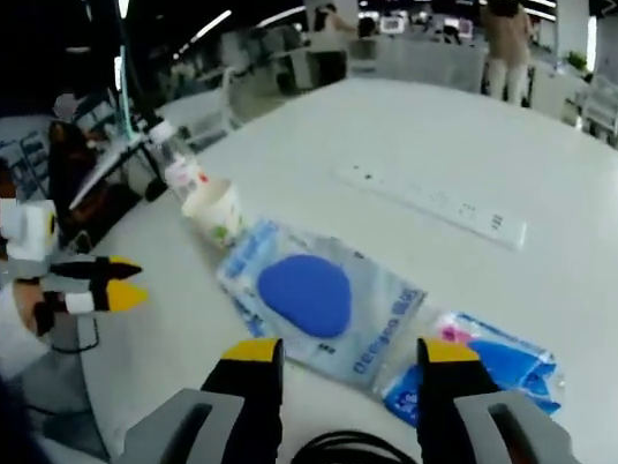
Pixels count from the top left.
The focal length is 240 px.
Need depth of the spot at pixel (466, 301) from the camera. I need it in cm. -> 18.8 cm
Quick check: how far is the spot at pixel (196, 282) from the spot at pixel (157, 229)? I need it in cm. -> 20.9 cm
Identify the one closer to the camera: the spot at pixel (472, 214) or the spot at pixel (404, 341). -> the spot at pixel (404, 341)
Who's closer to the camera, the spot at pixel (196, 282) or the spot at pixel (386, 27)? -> the spot at pixel (196, 282)
